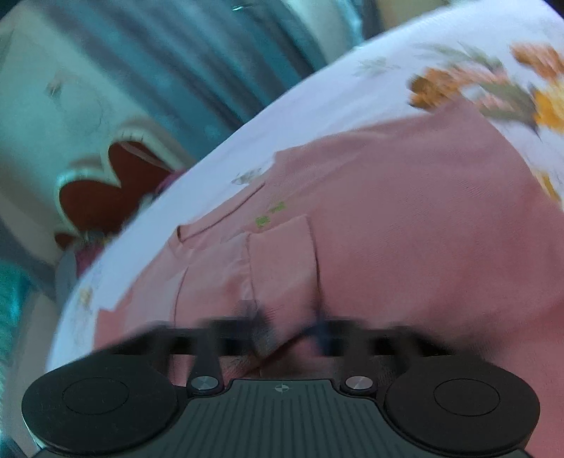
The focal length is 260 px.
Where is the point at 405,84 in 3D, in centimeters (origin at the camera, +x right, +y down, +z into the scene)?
(13.5, -17.4, 22.3)

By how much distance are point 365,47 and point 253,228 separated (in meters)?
0.34

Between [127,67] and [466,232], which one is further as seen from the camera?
[127,67]

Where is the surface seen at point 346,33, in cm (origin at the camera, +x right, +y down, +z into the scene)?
(28.7, -93.7, 86.1)

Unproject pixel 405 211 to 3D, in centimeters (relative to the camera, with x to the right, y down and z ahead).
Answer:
(7.9, -2.1, 15.5)

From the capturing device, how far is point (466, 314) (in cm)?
10.3

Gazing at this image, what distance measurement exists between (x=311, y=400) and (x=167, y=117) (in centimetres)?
131.5

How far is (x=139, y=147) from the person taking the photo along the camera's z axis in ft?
3.87

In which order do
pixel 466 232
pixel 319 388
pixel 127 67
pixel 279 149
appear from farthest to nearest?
pixel 127 67 → pixel 279 149 → pixel 466 232 → pixel 319 388

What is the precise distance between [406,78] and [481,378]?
0.975 ft

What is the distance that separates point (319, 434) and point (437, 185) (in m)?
0.16

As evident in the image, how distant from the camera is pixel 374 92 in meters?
0.24

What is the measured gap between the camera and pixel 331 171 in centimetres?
21.5

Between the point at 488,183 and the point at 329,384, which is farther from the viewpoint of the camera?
the point at 488,183

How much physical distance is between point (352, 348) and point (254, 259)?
0.355 ft

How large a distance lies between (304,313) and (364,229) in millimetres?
70

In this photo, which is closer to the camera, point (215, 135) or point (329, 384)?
point (329, 384)

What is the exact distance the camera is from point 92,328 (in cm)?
39.0

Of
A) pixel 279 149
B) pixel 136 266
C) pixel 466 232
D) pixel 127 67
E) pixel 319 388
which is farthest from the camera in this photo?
pixel 127 67

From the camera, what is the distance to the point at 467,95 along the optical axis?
0.17 m

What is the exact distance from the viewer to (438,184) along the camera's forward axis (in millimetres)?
149

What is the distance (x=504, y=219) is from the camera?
11.0 cm

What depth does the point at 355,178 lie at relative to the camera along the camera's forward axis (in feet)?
0.64
